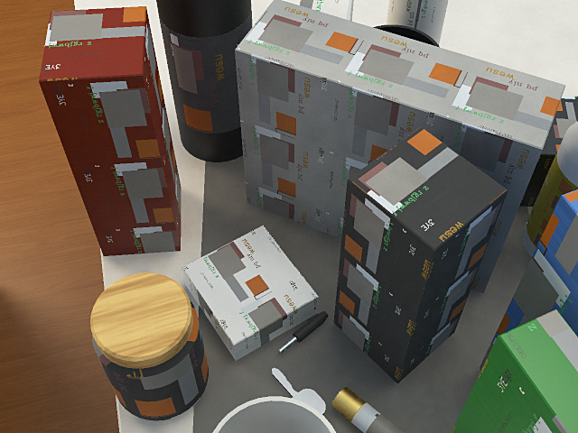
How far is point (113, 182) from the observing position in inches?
22.02

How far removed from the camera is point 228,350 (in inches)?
22.93

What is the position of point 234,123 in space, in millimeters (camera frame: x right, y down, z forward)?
(-49, -84, 665)

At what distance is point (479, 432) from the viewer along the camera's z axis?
0.444 m

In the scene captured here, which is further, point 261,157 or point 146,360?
point 261,157

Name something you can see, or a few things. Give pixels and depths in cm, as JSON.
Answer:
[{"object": "battery", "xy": [362, 413], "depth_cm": 53.4}, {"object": "plug", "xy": [305, 330], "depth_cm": 58.5}]

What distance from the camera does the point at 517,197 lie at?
20.12 inches

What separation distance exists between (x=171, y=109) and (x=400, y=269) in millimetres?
366

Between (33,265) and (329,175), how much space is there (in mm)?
952

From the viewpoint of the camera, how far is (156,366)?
1.584 ft

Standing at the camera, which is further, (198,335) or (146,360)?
(198,335)

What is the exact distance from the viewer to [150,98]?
1.661 ft

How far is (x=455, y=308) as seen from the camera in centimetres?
54.4

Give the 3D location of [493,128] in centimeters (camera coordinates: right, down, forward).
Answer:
(13.3, -5.7, 48.0)

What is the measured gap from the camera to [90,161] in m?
0.539

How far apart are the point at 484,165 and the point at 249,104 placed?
182 mm

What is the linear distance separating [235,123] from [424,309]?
0.886 feet

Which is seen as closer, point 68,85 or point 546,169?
point 68,85
